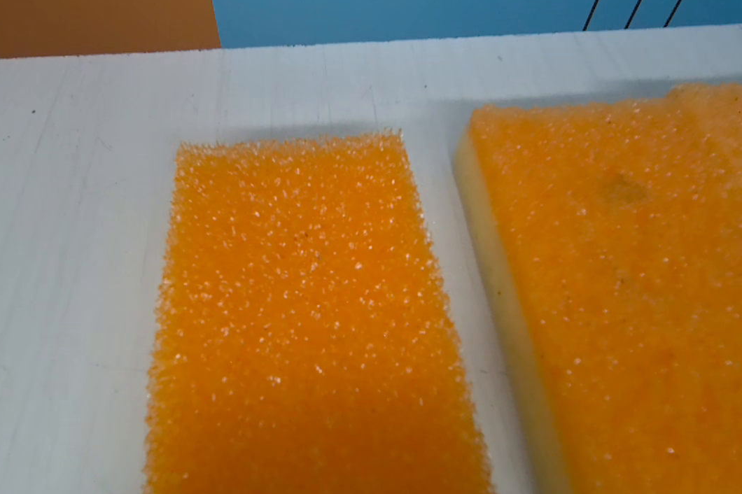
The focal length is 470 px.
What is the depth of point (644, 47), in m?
0.20
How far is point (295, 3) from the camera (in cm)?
39.0
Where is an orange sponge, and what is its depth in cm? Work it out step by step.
Pixel: (310, 379)
Edges: (149, 400), (461, 358)
Span in the image = sqrt((461 - 149)^2 + (400 - 358)^2) = 315 px
Real span: about 6.6 cm
Depth = focal length * real span / span in the image = 470 * 6.6 / 315 = 9.8 cm
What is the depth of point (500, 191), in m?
0.13
